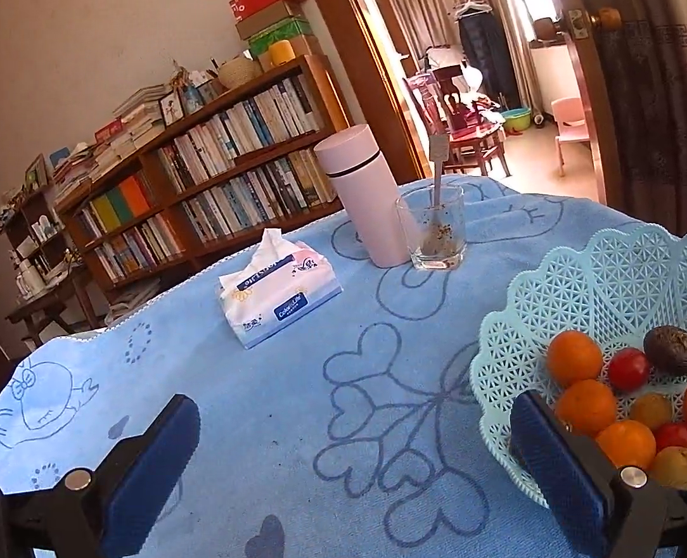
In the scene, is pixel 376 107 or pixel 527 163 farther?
pixel 527 163

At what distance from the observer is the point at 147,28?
1339 millimetres

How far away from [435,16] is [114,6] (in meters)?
4.01

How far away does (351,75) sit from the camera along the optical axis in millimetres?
1306

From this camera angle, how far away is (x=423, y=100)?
2.65m

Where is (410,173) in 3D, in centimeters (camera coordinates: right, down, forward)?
(25.7, -40.4, 144.4)

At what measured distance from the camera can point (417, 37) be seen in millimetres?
4183

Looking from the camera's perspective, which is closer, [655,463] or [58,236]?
[655,463]

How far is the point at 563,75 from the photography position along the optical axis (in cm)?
292.1

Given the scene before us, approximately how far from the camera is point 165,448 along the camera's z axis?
0.285ft

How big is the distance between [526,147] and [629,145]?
8.767 ft

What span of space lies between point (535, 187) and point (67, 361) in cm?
271.6

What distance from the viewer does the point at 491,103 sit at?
3162 millimetres

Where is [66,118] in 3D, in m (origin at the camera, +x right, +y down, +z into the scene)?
(-1.592, -0.919, 1.677)

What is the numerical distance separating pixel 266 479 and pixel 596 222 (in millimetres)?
380

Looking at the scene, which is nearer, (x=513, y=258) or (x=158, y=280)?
(x=513, y=258)

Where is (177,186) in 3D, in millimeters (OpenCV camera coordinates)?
(-716, -399, 1545)

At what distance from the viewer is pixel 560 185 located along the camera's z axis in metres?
2.30

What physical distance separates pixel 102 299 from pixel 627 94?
8.509 ft

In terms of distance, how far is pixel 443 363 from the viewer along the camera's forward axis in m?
0.29

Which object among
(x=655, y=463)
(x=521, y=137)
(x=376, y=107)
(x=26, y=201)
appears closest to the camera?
(x=655, y=463)

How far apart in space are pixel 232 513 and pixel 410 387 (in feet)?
0.54

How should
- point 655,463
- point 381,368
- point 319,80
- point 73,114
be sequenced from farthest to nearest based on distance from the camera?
point 73,114
point 319,80
point 381,368
point 655,463
